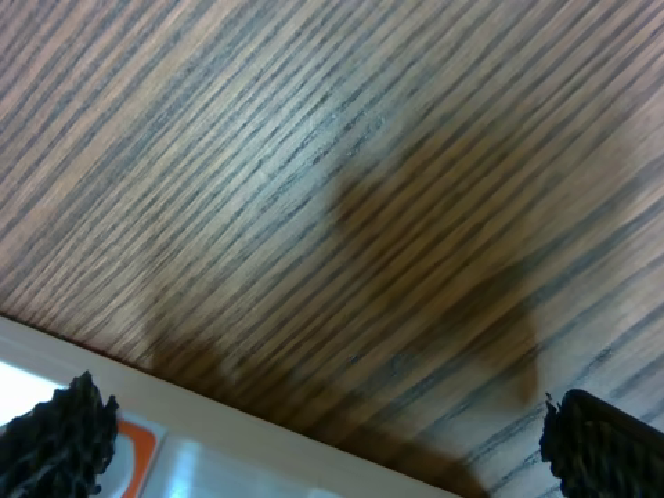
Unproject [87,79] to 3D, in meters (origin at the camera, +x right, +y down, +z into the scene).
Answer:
(-0.060, -0.041, 0.110)

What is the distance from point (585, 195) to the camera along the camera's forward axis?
0.10 meters

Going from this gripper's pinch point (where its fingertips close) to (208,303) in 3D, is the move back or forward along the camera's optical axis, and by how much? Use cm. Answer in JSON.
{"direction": "forward", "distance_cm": 1.9}

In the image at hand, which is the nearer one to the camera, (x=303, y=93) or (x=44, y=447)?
(x=44, y=447)

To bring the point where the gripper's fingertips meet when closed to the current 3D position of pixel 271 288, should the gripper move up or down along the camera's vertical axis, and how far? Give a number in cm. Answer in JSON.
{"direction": "up", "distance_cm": 2.5}

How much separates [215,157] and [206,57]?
0.02 metres

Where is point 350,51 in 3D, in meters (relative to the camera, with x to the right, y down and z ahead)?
(0.004, -0.044, 0.100)

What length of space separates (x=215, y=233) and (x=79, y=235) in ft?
0.12

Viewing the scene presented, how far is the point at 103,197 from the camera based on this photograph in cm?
11.4

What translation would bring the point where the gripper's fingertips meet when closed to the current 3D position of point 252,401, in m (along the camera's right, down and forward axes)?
(-0.022, 0.005, 0.022)

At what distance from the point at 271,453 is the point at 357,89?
85mm

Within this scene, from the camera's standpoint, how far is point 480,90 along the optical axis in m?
0.10

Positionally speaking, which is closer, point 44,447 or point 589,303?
point 44,447

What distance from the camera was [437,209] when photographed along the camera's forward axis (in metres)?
0.10

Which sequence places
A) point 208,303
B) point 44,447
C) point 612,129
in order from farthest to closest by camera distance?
1. point 208,303
2. point 612,129
3. point 44,447

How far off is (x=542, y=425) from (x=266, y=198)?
0.282 ft

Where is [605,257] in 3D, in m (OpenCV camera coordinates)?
(0.061, 0.002, 0.098)

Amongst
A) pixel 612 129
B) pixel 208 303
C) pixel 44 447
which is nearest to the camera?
pixel 44 447

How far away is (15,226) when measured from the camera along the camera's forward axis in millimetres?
119

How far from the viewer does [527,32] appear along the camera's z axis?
0.307 ft

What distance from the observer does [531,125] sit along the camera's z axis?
0.317ft

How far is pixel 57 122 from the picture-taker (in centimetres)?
11.3

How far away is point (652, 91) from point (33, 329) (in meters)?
0.16

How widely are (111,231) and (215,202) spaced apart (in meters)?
0.03

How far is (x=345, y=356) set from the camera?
111 mm

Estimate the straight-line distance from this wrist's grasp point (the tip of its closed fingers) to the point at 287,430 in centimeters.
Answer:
2.6
